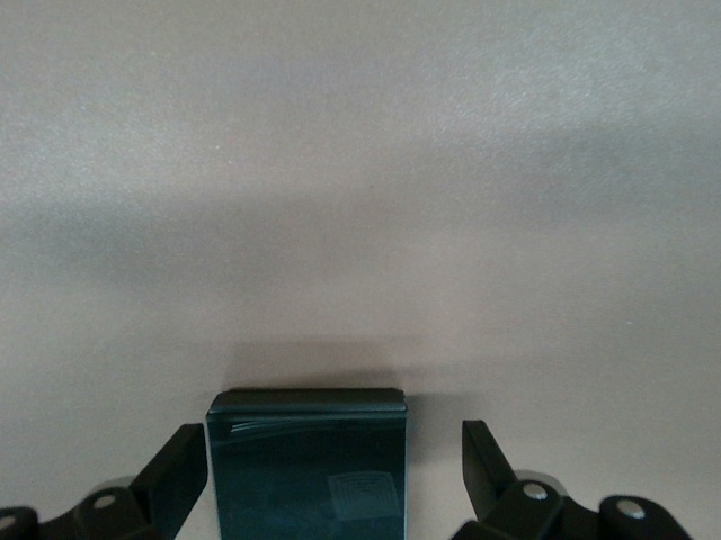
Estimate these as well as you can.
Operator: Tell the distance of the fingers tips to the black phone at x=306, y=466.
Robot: 1.7 cm
